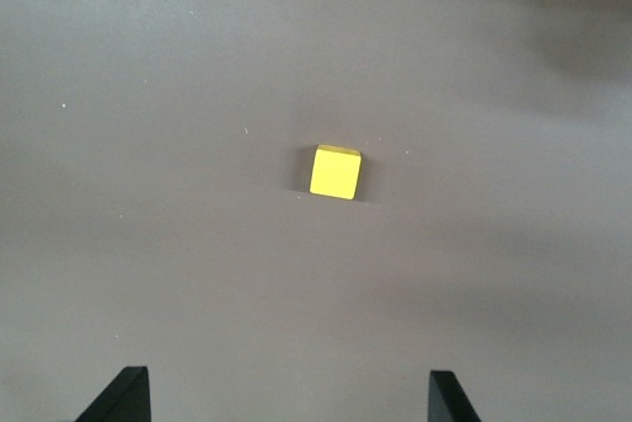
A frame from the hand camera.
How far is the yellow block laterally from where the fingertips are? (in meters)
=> right 0.028 m
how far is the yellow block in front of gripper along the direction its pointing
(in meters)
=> 0.368 m
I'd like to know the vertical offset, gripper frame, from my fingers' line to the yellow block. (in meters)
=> up 0.066 m
